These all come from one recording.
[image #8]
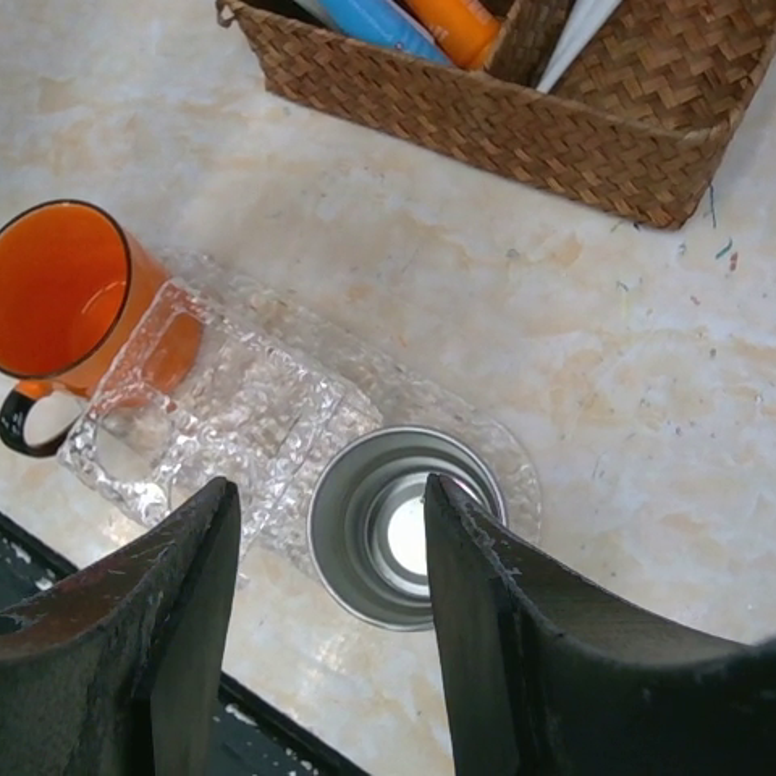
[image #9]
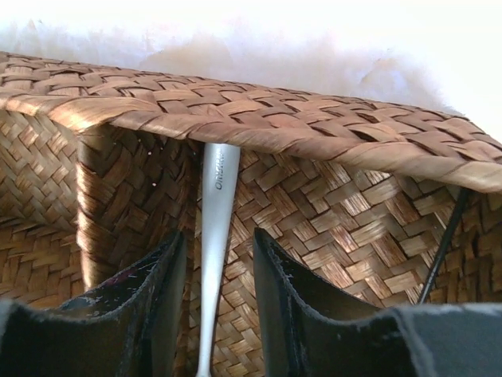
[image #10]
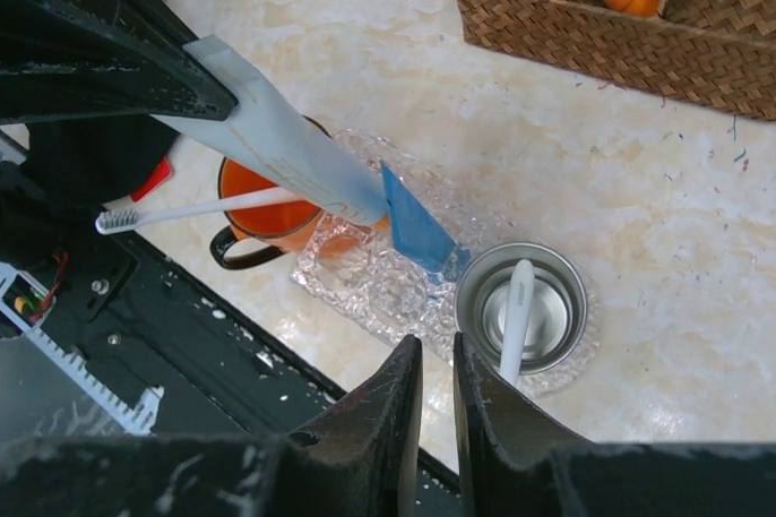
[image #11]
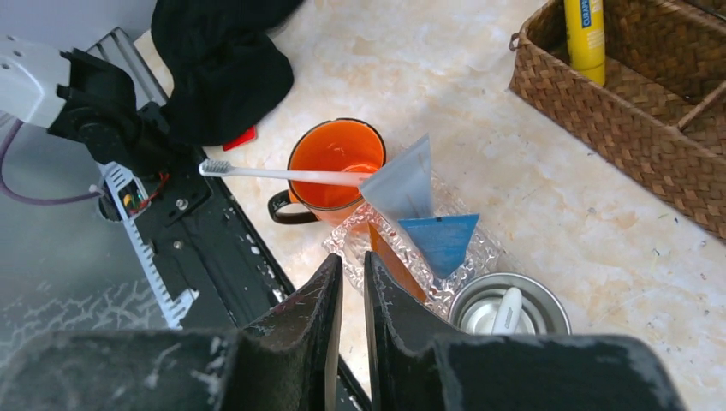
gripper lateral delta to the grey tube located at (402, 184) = Right: 28 mm
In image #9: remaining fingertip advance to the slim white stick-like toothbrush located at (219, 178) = 22 mm
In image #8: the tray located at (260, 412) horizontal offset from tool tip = Left: 34 mm
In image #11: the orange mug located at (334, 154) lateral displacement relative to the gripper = Left: 24 mm
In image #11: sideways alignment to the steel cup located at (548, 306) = Right: 128 mm
